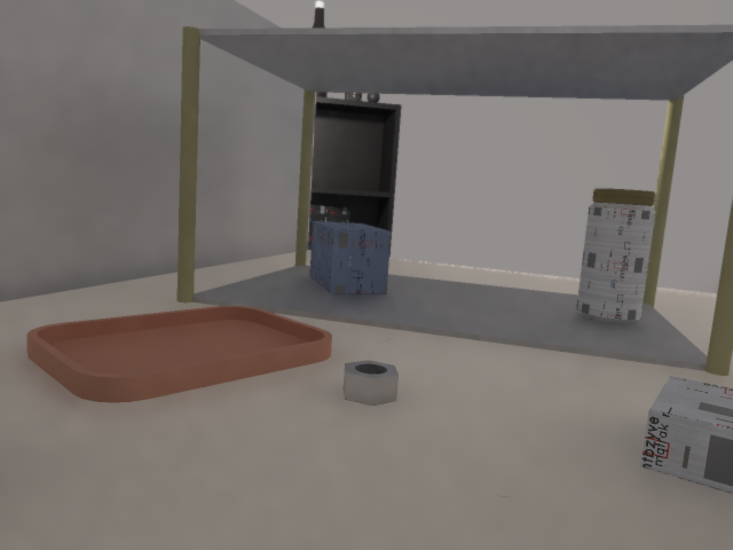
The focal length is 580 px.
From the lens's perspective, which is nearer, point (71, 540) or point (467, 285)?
point (71, 540)

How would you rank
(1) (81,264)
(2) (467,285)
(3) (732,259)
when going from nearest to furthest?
(3) (732,259)
(1) (81,264)
(2) (467,285)

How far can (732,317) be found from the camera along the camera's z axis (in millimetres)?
456

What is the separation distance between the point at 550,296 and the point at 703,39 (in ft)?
1.210

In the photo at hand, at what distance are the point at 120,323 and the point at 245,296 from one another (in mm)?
180

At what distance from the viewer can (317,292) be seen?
2.199 ft

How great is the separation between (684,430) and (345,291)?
437mm

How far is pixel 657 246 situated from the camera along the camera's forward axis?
74.5cm

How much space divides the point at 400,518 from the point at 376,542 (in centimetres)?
1.9

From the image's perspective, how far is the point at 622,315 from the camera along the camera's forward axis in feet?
1.985

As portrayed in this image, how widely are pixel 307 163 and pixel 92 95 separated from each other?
1.037 ft

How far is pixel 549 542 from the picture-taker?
0.220 metres

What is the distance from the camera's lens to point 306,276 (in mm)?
782

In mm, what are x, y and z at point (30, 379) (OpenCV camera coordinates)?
(-203, 63, 350)

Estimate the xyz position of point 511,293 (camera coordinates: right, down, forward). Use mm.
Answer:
(189, 25, 757)

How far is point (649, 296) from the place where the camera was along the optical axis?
0.755 metres

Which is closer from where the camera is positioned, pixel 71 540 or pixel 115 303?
pixel 71 540

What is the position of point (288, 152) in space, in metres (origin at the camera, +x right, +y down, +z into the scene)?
(-0.143, -0.223, 1.060)

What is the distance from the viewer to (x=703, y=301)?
0.838 meters

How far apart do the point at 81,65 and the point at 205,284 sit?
0.271 m

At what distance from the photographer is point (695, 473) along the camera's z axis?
0.902ft

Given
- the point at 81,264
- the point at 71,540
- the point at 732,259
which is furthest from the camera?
the point at 81,264
